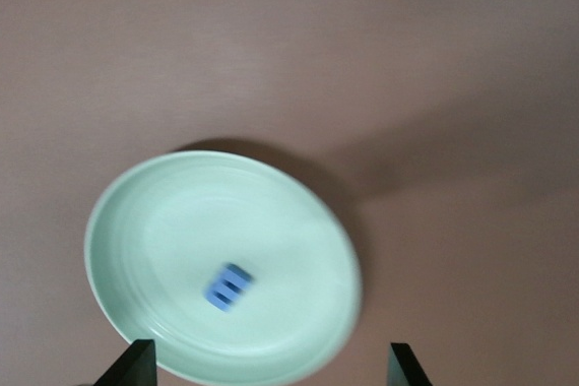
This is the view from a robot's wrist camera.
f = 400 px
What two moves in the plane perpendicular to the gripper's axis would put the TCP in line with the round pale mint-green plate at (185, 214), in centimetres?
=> It's 7.2 cm to the left and 5.0 cm up in the gripper's frame.
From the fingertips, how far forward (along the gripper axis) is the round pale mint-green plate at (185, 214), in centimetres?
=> 12.7 cm ahead.
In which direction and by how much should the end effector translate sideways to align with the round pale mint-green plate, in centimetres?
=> Just about 7.2 cm to the left.
